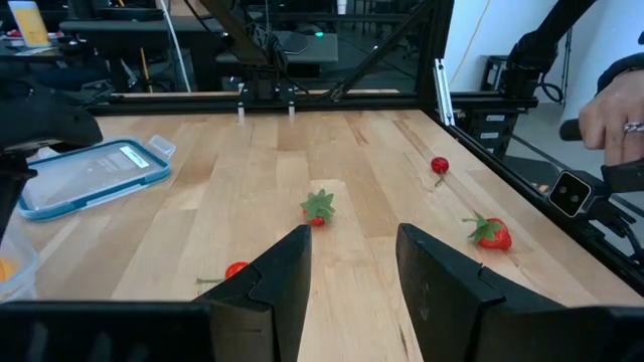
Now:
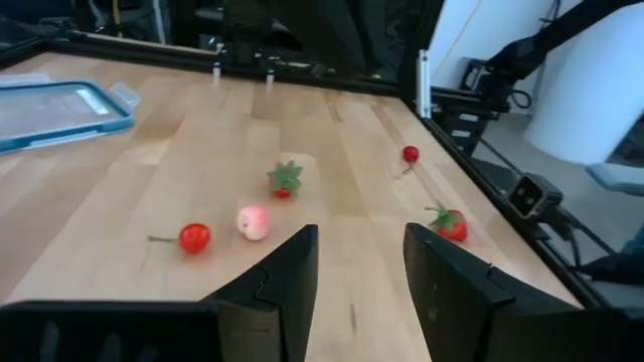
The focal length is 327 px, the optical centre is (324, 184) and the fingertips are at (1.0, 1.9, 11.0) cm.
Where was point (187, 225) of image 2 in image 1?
[231, 264]
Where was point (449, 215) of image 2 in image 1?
[488, 224]
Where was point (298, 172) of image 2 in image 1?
[330, 199]
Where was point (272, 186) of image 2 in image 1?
[306, 216]
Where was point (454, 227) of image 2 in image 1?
[496, 236]
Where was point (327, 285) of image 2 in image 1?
[374, 310]
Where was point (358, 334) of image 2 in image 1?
[411, 358]
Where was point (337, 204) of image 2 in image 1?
[371, 226]
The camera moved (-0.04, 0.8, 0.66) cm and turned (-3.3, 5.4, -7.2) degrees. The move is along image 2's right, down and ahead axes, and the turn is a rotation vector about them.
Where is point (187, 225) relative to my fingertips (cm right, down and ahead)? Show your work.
Match in image 1: (231, 264)
Lens distortion: small
Without the rotation = (231, 264) rotated by (3.3, -5.4, 7.2) degrees = (190, 232)
Disparity in y = 232 - 225 = 7 px, too small to triangulate
Estimated depth ≈ 30.2 cm
Right of the camera = (x - centre x) × depth / focal length = (187 - 324) × 30.2 / 327 = -12.7 cm
Down from the camera = (y - centre y) × depth / focal length = (225 - 184) × 30.2 / 327 = 3.8 cm
From the fingertips = (right, down, depth) - fingertips = (-12.7, 3.8, 30.2) - (1.0, 1.9, 11.0) = (-13.7, 1.9, 19.2) cm
Would the fingertips close on that exact spot? no
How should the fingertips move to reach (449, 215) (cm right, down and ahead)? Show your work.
Match in image 1: (488, 224)
Lens distortion: small
Without the rotation = (488, 224) rotated by (3.3, -5.4, 7.2) degrees = (445, 221)
Disparity in y = 221 - 215 = 6 px, too small to triangulate
Estimated depth ≈ 33.9 cm
Right of the camera = (x - centre x) × depth / focal length = (449 - 324) × 33.9 / 327 = 13.0 cm
Down from the camera = (y - centre y) × depth / focal length = (215 - 184) × 33.9 / 327 = 3.2 cm
From the fingertips = (right, down, depth) - fingertips = (13.0, 3.2, 33.9) - (1.0, 1.9, 11.0) = (12.0, 1.3, 22.9) cm
Would the fingertips close on that exact spot? no
